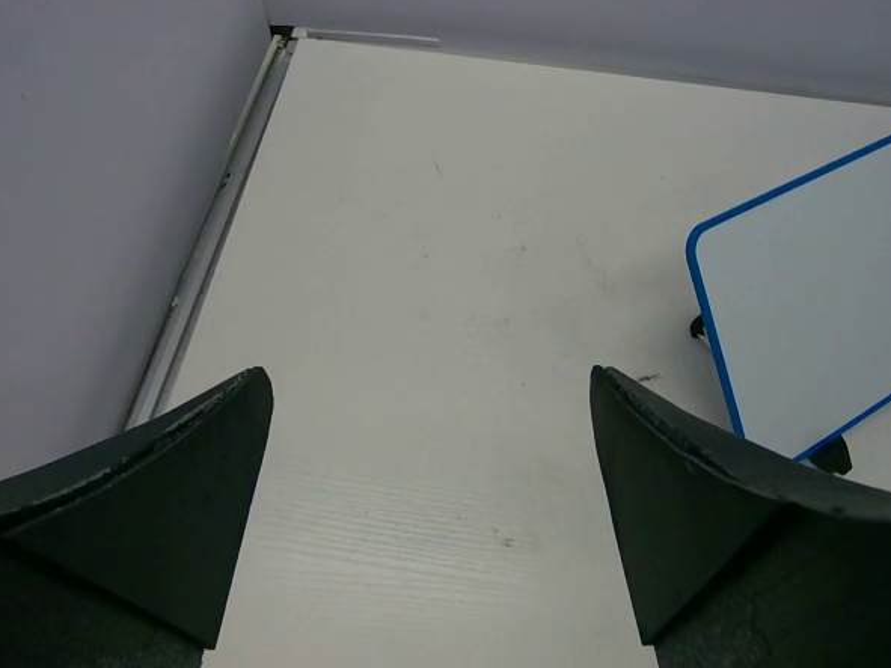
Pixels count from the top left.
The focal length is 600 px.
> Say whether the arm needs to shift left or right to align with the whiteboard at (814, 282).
right
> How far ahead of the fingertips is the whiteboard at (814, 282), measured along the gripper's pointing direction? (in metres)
approx. 0.231 metres
